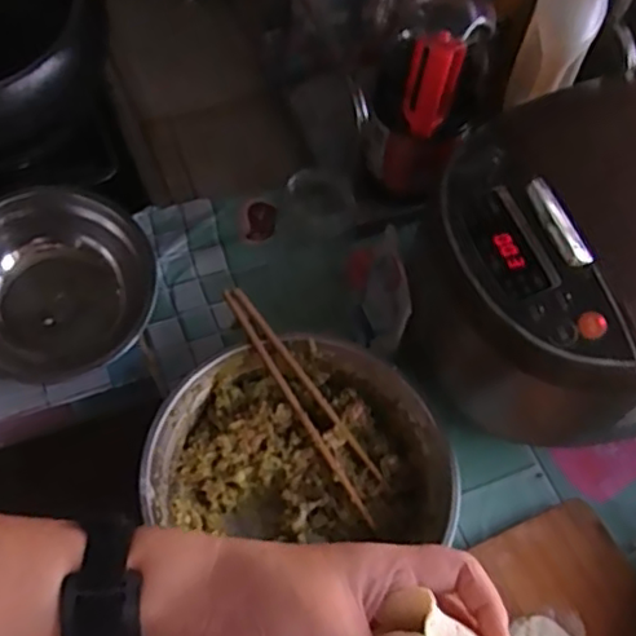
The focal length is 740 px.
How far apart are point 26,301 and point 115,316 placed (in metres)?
0.120

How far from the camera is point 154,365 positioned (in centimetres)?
74.2

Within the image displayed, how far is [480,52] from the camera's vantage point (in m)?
0.669

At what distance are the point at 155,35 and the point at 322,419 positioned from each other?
0.611 metres

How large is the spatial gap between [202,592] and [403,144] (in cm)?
53.5

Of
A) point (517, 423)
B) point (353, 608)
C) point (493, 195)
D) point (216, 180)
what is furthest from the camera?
point (216, 180)

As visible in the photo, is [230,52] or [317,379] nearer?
[317,379]

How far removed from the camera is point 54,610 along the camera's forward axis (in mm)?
333

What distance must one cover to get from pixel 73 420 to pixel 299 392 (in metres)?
0.244

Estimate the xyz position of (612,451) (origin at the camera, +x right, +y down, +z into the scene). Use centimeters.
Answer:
(28.3, 12.9, 71.6)

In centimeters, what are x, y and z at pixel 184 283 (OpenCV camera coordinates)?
(-14.2, -3.6, 77.9)

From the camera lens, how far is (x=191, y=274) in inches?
30.81

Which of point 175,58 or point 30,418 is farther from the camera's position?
point 175,58

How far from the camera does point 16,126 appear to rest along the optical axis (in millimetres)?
720

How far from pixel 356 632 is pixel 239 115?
0.717 m

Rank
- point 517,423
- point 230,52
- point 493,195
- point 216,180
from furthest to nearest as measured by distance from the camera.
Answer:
point 230,52 → point 216,180 → point 517,423 → point 493,195

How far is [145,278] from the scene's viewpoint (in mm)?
694

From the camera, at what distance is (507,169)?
1.862 feet

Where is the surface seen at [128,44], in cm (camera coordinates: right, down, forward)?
(-25.3, -36.4, 98.4)

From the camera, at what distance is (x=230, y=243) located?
0.801 meters

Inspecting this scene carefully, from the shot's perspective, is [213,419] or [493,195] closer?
[493,195]

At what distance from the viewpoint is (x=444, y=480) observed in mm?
617

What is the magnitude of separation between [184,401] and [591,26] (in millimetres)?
492
